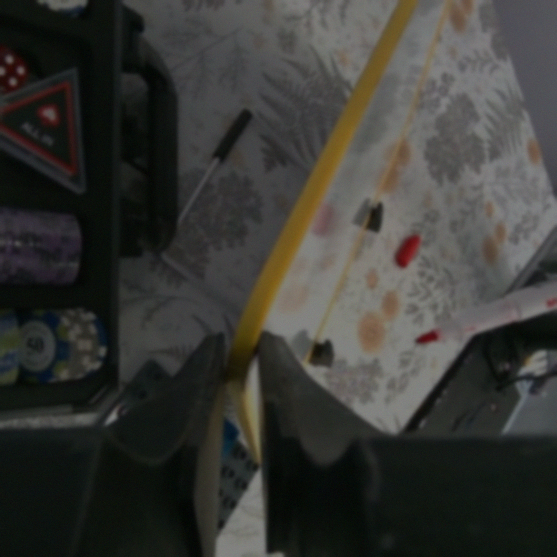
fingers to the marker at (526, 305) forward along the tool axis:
0.8 inches
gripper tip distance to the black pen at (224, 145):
11.1 inches
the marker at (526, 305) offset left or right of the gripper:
Right 3.7 inches
